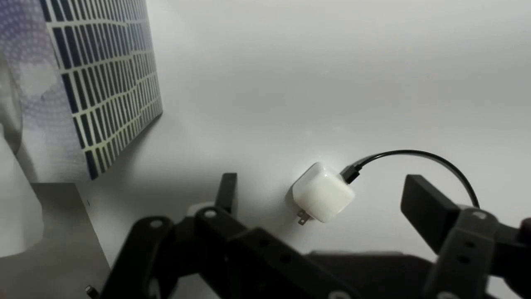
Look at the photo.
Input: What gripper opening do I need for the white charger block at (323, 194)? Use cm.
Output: roughly 5.0 centimeters
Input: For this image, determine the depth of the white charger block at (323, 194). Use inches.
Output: roughly 11.3 inches
